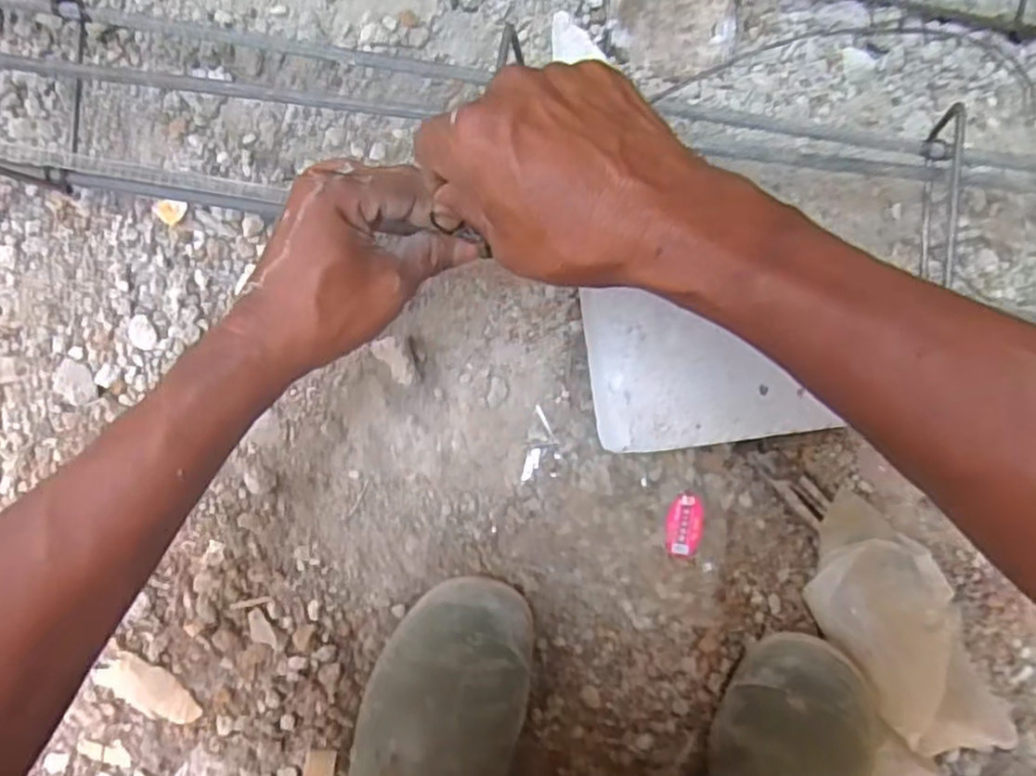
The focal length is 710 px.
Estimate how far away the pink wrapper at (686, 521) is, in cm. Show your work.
Opposite edges: (688, 493), (680, 557)
True size ≈ 4.8 cm
Apparent size = √((688 − 680)² + (557 − 493)²) = 64 px
Depth = focal length × true size / apparent size = 710 × 4.8 / 64 = 53.2 cm
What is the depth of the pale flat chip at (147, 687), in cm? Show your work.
Opposite edges: (102, 661), (197, 719)
True size ≈ 7.7 cm
Apparent size = √((197 − 102)² + (719 − 661)²) = 111 px
Depth = focal length × true size / apparent size = 710 × 7.7 / 111 = 49.3 cm
